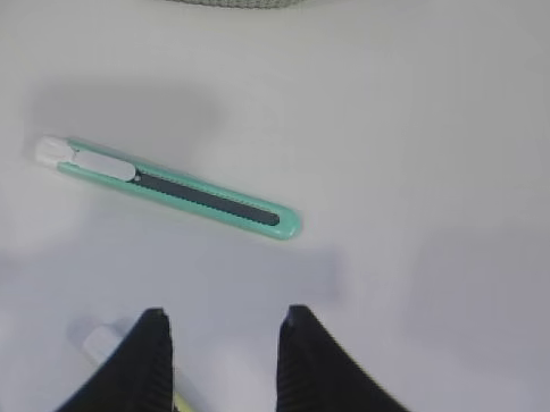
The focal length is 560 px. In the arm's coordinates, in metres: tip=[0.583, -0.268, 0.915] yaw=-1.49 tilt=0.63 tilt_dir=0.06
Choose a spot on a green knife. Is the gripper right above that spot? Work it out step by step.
Green knife: at (169, 188)
Going straight down, the gripper lands at: (212, 322)
Offset right in the picture ≈ -0.020 m
Offset up in the picture ≈ 0.061 m
Picture right, in the arm's axes = (cos(yaw), sin(yaw)) = (cos(-1.49), sin(-1.49)) = (0.081, -0.997)
Picture up, in the arm's axes = (-sin(yaw), cos(yaw)) = (0.997, 0.081)
Move = offset right * picture right + offset up * picture up = -0.020 * (0.081, -0.997) + 0.061 * (0.997, 0.081) = (0.059, 0.025) m
Goal = tip + move = (0.583, -0.268) + (0.059, 0.025) = (0.642, -0.243) m
Distance to move = sqrt(0.059^2 + 0.025^2) = 0.064 m
Lined up (within 0.02 m)? 0.064 >= 0.02, so no
